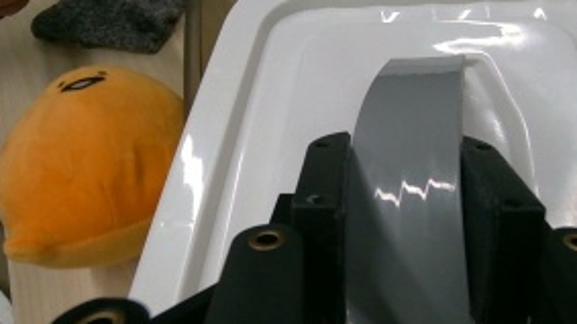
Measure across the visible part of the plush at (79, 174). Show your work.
Actual size ≈ 13.2 cm
Opposite edges: (48, 265), (116, 68)
Apparent size = √((116 - 48)² + (265 - 68)²) = 208 px
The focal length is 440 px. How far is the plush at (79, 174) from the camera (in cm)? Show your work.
Depth = focal length · actual size / apparent size = 440 · 13.2 / 208 = 27.9 cm
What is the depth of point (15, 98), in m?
0.437
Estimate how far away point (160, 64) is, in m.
0.450
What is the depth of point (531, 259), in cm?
7.0
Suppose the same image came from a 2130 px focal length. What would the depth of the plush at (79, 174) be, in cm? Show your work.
Depth = focal length · actual size / apparent size = 2130 · 13.2 / 208 = 135.2 cm
